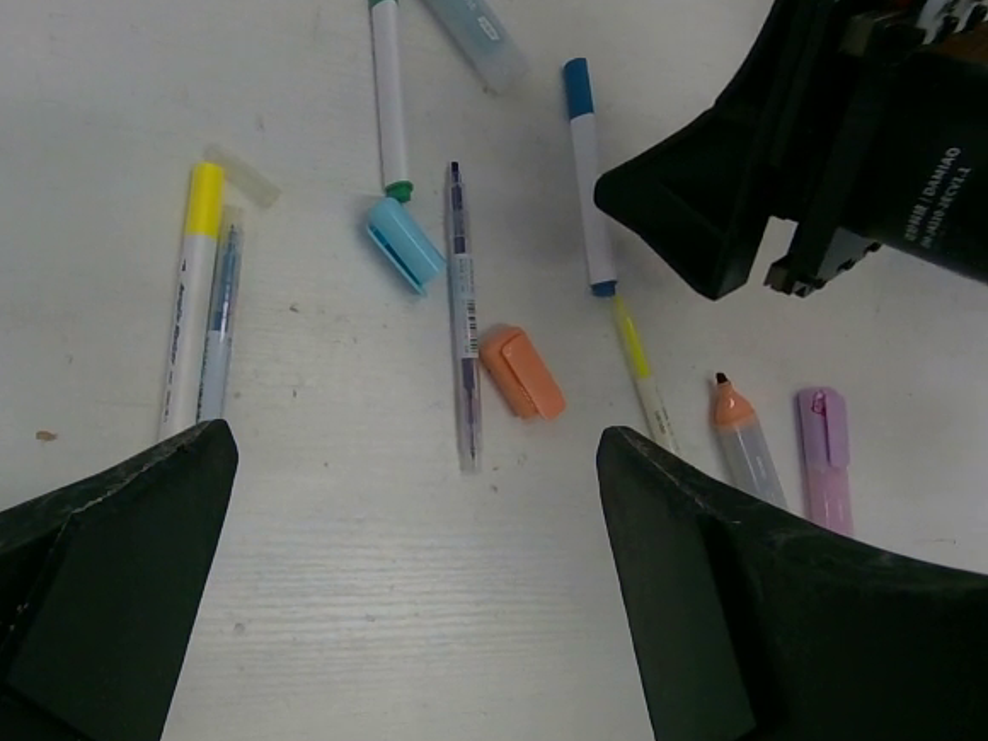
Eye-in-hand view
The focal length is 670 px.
**In order to align with the yellow marker at <648, 390>, should the arm translate left or right?**
right

**Quick check: fingertips to the blue cap at <394, 230>, along the approach axis, how far?**
around 5.7 inches

**How long is a straight line from the fingertips to the teal marker at <387, 41>?**
around 8.9 inches

**So if I just push forward from here, do I pass within 1 inch of the blue cap at <394, 230>?**
no

**sideways offset the orange cap at <523, 379> vs gripper**
right by 1.7 inches

